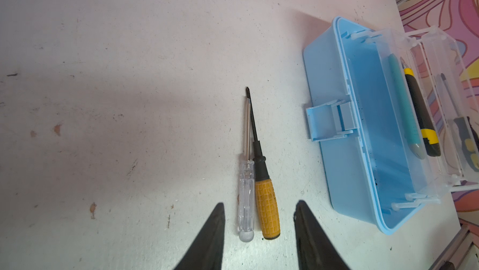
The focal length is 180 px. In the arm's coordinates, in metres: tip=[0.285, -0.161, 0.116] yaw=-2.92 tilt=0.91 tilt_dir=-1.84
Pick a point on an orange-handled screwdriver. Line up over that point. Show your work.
Orange-handled screwdriver: at (267, 204)
Going straight down, the gripper lands at: (202, 194)
Offset right in the picture ≈ 0.064 m
Offset up in the picture ≈ -0.010 m
Picture right, in the arm's axes = (cos(yaw), sin(yaw)) = (cos(-2.92), sin(-2.92)) = (-0.976, -0.220)
Picture up, in the arm's axes = (-sin(yaw), cos(yaw)) = (0.220, -0.976)
Move = offset right × picture right + offset up × picture up = 0.064 × (-0.976, -0.220) + (-0.010) × (0.220, -0.976) = (-0.065, -0.004) m
New position = tip + move = (0.285, -0.161) + (-0.065, -0.004) = (0.220, -0.165) m
Distance to move = √((-0.065)² + (-0.004)²) = 0.065 m
Already lined up (within 0.02 m)? 0.065 ≥ 0.02, so no
